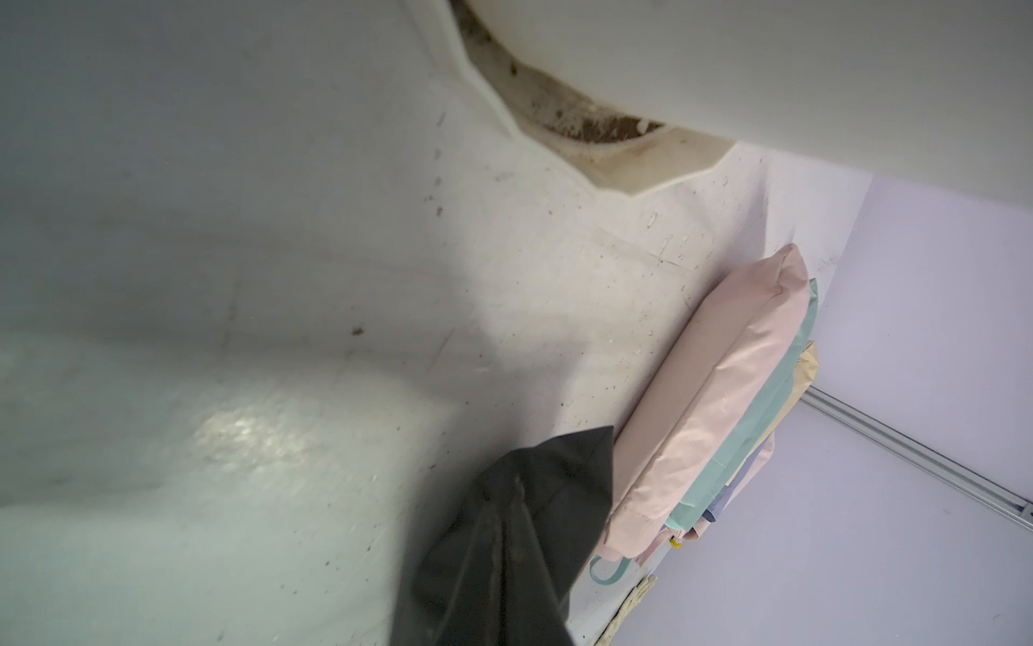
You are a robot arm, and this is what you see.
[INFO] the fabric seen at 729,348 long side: 16.2 cm
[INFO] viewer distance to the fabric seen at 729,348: 17.6 cm
